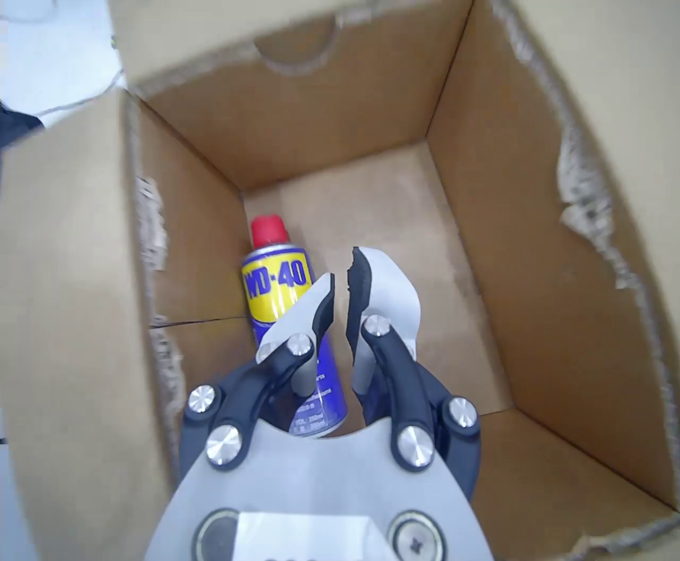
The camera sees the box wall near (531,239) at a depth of 159 mm.
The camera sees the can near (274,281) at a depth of 213 mm.
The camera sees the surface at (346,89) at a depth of 206 mm.
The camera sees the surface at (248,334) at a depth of 225 mm.
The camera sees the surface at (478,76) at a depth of 159 mm.
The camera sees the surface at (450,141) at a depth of 225 mm.
